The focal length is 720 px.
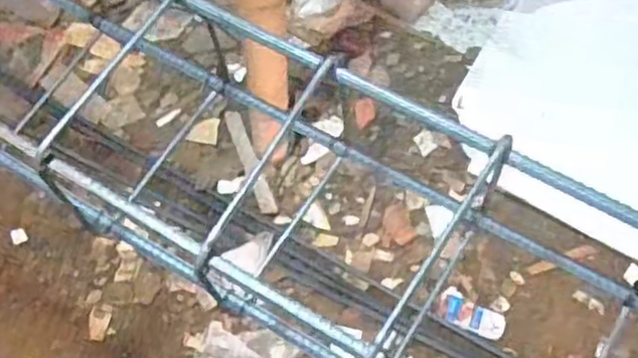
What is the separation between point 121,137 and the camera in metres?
1.67

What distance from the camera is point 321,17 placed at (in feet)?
5.75

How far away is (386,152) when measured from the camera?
163.4cm

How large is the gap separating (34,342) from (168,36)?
772mm

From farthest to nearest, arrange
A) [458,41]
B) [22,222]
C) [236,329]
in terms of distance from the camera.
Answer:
[458,41], [22,222], [236,329]

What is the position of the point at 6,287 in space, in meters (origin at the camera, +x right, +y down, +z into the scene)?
(-0.639, 0.222, 1.501)

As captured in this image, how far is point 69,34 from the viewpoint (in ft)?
5.45

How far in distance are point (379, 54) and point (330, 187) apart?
376 mm

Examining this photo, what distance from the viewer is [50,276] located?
1.52 meters

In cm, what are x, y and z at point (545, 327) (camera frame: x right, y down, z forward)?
(45.6, 29.8, 144.0)

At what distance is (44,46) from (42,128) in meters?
0.21

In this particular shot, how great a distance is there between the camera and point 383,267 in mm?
1486

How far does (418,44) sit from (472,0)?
196mm

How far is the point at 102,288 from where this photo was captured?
1496mm

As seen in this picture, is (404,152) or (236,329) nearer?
(236,329)

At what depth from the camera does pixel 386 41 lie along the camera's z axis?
1.77m

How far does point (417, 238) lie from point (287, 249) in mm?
272

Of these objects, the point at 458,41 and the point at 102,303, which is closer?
the point at 102,303

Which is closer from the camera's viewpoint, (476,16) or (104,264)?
(104,264)

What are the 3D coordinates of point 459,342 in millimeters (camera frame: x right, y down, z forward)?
(275, 320, 1410)

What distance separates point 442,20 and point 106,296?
102.7cm

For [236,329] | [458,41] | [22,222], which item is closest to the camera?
[236,329]

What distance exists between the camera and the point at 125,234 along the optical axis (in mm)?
717
